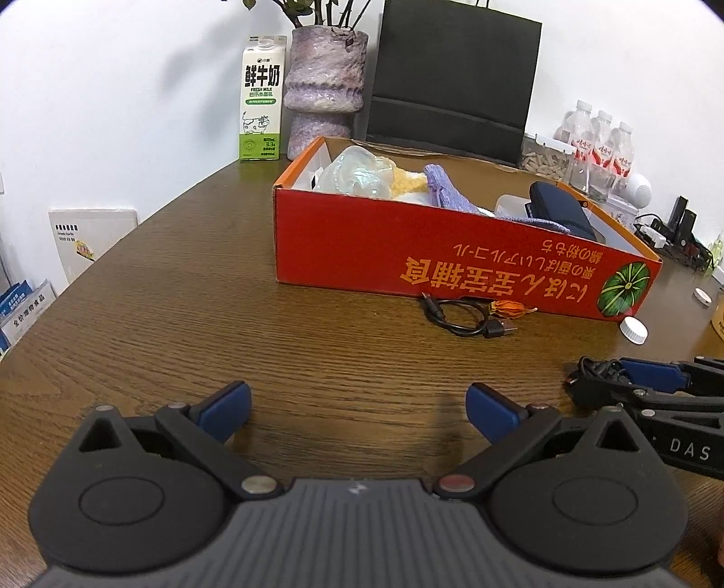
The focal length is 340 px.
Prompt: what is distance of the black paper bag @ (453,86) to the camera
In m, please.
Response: Somewhere near 0.445 m.

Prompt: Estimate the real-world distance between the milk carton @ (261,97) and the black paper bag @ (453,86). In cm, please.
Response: About 32.0 cm apart.

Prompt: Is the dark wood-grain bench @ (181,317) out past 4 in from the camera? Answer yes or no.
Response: Yes.

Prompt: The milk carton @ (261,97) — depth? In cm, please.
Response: Around 48.7 cm.

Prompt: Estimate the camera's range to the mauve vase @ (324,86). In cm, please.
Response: Depth: 44.7 cm.

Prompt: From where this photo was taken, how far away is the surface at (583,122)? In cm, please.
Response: It's about 49.0 cm away.

